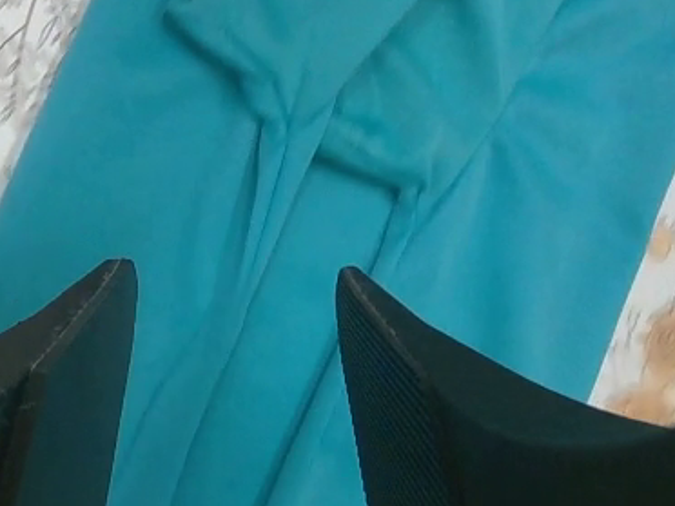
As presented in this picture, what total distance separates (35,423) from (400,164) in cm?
18.6

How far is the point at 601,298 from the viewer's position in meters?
0.29

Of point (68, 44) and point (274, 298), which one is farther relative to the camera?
point (274, 298)

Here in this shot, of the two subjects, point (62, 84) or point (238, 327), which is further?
point (238, 327)

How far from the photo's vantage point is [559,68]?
0.28 metres

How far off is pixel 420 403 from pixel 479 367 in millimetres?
15

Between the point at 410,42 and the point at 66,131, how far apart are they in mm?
123

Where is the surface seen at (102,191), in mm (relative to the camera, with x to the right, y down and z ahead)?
(-73, -19, 214)

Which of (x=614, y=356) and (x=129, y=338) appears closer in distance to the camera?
(x=129, y=338)

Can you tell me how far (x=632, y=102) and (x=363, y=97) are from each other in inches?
4.48

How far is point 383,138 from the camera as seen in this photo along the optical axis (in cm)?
24.8

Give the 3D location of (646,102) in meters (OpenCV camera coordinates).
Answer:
(0.120, -0.059, 0.291)

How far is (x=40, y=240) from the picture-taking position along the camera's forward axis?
8.21 inches

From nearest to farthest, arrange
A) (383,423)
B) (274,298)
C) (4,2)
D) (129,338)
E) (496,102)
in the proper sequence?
1. (383,423)
2. (129,338)
3. (4,2)
4. (274,298)
5. (496,102)

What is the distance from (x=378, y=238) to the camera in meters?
0.26

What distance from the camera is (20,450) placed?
2.89 inches

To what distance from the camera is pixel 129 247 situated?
219 mm

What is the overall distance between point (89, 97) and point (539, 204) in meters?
0.17

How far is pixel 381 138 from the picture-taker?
24.8cm

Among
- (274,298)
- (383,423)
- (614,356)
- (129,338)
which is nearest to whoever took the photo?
(383,423)

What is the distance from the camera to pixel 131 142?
0.711 feet

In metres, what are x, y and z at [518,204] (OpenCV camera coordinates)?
(0.066, -0.019, 0.274)

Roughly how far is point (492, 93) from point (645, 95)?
0.07 metres
